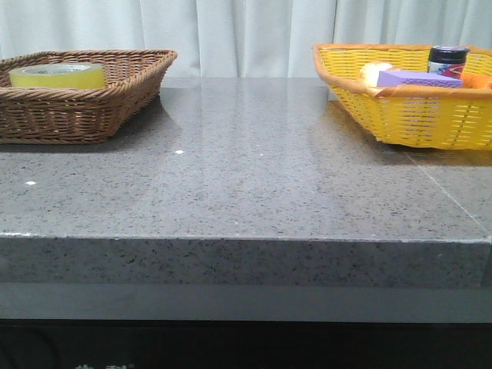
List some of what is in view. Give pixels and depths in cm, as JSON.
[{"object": "yellow packing tape roll", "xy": [54, 75], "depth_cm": 52.6}, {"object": "white curtain", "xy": [208, 38], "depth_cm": 79.8}, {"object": "round bread roll", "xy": [369, 74], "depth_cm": 58.7}, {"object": "yellow woven plastic basket", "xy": [437, 118], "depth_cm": 34.1}, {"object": "brown wicker basket", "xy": [28, 115], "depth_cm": 38.1}]
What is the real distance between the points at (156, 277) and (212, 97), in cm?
64.2
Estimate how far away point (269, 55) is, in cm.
82.1
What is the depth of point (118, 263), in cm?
26.0
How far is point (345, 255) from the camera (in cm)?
25.3
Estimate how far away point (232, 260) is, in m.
0.257
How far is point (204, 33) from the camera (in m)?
0.798
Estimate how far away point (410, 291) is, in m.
0.290
